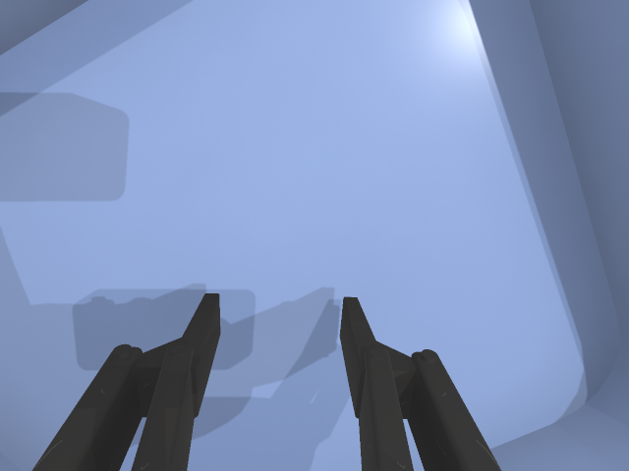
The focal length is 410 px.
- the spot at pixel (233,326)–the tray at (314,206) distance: 6 cm
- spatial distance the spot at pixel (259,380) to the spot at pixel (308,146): 10 cm
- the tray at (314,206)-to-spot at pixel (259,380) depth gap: 3 cm
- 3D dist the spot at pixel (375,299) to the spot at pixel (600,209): 9 cm
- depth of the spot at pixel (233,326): 17 cm
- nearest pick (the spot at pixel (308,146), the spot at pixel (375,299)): the spot at pixel (308,146)
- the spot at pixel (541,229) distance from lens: 16 cm
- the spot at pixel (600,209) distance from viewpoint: 15 cm
